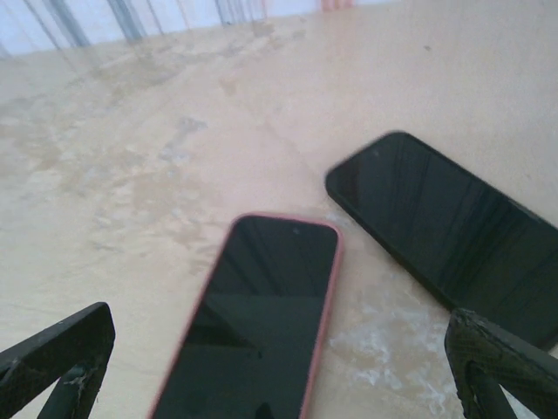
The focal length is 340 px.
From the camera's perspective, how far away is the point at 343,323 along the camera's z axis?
18.2 cm

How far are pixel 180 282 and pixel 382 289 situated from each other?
12.3cm

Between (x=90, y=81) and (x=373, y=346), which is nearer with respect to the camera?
(x=373, y=346)

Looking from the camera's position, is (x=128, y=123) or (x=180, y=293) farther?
(x=128, y=123)

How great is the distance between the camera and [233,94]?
0.33 m

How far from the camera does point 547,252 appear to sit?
0.573 ft

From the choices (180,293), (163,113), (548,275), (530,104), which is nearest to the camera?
(548,275)

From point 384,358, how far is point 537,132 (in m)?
0.19

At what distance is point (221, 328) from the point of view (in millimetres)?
184

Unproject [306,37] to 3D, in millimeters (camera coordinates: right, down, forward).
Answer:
(32, -185, 373)

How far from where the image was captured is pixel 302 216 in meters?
0.23

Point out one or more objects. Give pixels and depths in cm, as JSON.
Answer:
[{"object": "pink case", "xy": [327, 301], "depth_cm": 18.0}]

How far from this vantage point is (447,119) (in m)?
0.26

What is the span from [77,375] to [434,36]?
14.93 inches

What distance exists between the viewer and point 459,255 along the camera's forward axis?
0.18m

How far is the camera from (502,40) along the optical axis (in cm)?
30.5

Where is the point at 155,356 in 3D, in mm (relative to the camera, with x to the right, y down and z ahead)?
(-68, 83, 191)

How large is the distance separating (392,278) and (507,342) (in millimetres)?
126
